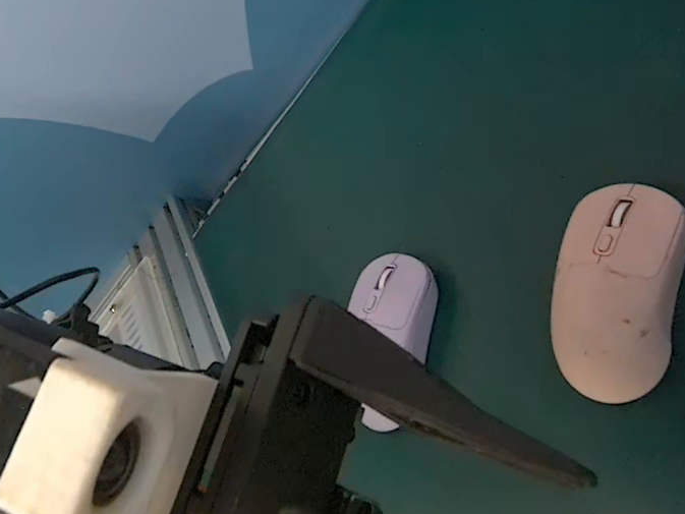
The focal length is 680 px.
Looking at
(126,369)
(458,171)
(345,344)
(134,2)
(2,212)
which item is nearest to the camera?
(126,369)

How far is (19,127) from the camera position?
0.621m

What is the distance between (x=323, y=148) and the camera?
62.0 centimetres

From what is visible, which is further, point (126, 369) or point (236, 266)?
point (236, 266)

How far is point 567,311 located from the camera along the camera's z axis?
398 millimetres

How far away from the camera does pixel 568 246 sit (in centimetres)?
41.3

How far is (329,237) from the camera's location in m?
0.582

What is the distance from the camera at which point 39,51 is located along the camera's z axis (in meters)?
0.584

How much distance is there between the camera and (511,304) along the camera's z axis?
45.8 centimetres

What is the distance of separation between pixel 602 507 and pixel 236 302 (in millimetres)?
342

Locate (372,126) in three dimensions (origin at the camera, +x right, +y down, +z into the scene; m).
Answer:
(0.022, -0.106, 0.587)

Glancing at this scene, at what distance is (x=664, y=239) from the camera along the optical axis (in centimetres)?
38.7

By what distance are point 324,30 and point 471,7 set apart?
0.618 ft

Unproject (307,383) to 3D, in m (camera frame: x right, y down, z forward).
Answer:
(-0.011, 0.031, 0.193)

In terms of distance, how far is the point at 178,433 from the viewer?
0.569ft

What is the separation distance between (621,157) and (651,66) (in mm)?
57

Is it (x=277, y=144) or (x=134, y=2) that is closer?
(x=134, y=2)

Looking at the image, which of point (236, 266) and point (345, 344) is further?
point (236, 266)

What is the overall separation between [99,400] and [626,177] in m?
0.370

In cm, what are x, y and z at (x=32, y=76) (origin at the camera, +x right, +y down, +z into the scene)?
(-29.2, -15.8, 59.5)

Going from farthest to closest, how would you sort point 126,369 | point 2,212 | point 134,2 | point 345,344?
point 2,212, point 134,2, point 345,344, point 126,369

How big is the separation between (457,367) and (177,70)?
385mm

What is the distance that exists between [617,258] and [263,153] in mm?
374
